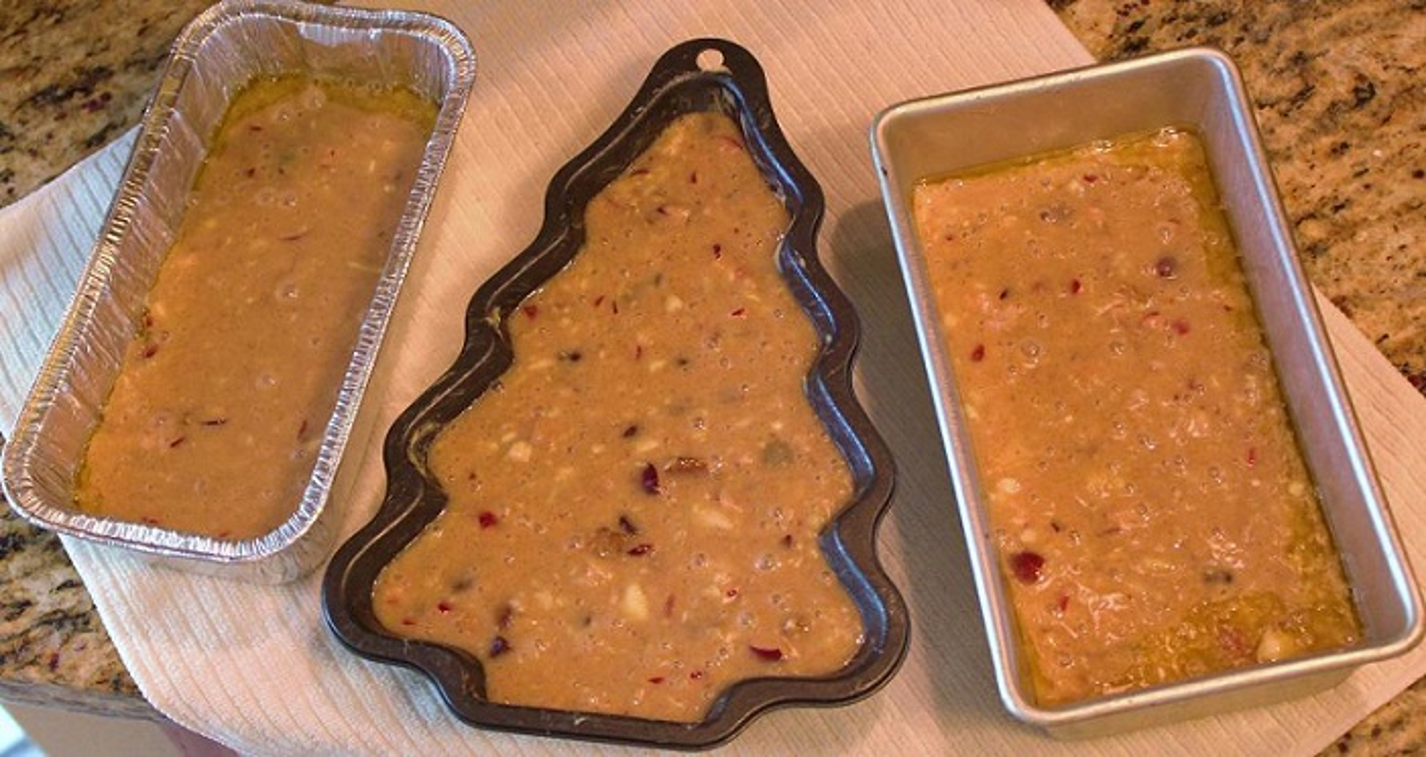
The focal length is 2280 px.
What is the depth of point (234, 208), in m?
0.81
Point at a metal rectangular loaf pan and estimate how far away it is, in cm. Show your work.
Location: (1282, 318)
Opposite edges: (1044, 80), (1294, 690)
Size in the image = √((1294 − 1044)² + (690 − 80)²) = 659 px
True size ≈ 21.5 cm
Depth = focal length × true size / size in the image = 2280 × 21.5 / 659 = 74.4 cm
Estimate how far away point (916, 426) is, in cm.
77.7
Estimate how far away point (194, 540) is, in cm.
73.6
